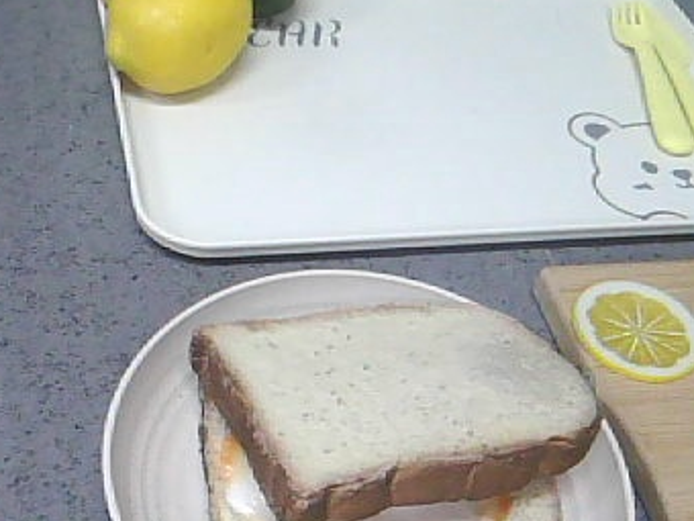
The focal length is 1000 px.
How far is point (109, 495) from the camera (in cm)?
34.5
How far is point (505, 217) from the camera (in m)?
0.514
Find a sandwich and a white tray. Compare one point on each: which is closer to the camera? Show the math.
Sandwich: at (386, 444), depth ≈ 33.7 cm
White tray: at (431, 101), depth ≈ 57.5 cm
Depths: 33.7 < 57.5
Closer to the camera: sandwich
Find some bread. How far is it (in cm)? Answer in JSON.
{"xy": [364, 411], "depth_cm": 35.2}
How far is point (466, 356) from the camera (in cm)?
39.0
